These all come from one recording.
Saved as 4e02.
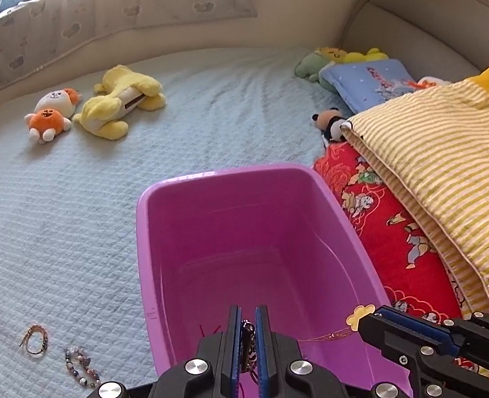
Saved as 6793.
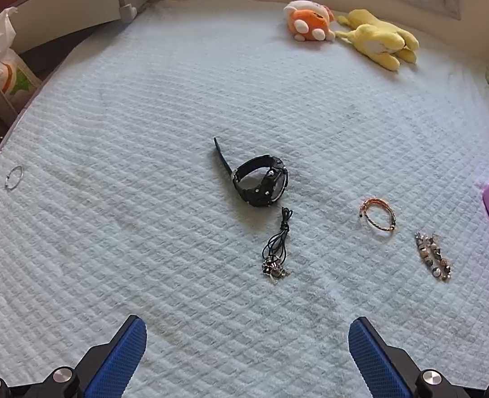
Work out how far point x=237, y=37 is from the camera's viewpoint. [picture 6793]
65 cm.
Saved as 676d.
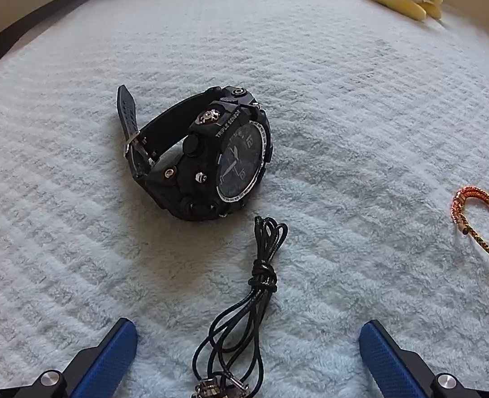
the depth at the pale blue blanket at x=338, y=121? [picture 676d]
16 cm.
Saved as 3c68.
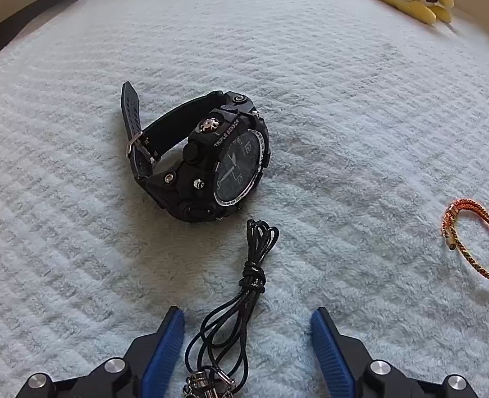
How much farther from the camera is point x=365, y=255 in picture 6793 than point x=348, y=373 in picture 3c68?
25 cm.
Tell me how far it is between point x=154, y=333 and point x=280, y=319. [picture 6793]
14 cm.
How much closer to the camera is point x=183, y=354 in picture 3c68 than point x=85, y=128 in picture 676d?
8 cm.
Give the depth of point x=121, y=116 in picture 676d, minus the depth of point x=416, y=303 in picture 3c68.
4 cm.
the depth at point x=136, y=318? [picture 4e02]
40 cm.
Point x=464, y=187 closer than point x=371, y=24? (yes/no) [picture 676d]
Yes.
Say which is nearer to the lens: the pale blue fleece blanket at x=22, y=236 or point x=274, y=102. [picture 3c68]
The pale blue fleece blanket at x=22, y=236.
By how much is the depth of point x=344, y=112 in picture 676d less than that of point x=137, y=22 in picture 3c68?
12 cm.
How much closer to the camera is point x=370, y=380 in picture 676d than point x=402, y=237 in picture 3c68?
4 cm.
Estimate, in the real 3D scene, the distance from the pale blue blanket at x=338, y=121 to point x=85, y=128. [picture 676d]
17 cm.
